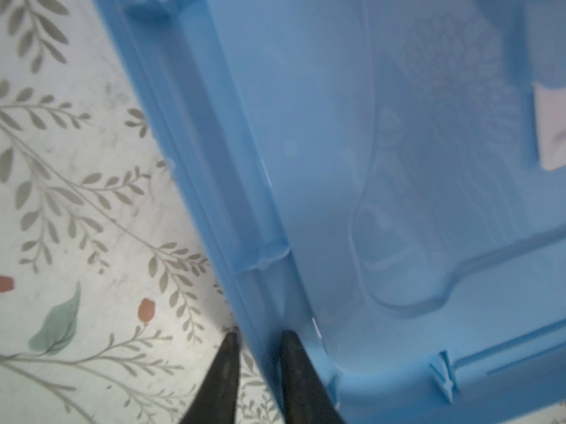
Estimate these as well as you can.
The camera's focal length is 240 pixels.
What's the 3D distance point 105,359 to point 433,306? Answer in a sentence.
That's roughly 13.2 centimetres.
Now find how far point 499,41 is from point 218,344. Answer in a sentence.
That's roughly 14.1 centimetres.
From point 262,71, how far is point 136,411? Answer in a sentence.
My estimate is 13.7 centimetres.
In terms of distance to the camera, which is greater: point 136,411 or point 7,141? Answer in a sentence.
That's point 136,411.
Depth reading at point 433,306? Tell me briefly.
10.0 centimetres.
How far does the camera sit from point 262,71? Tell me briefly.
Approximately 7.4 centimetres.
